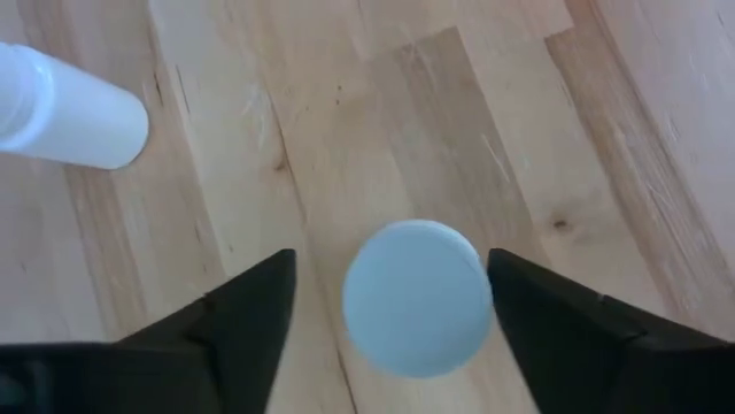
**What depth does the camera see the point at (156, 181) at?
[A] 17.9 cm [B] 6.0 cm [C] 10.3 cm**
[A]

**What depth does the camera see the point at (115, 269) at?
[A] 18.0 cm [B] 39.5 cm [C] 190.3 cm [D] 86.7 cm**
[A]

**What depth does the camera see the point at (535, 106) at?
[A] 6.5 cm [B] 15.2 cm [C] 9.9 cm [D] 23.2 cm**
[B]

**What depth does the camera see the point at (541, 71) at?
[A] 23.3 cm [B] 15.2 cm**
[B]

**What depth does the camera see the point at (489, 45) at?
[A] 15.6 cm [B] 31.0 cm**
[A]

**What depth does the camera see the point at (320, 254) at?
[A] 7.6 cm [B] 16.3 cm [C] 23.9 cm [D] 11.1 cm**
[B]

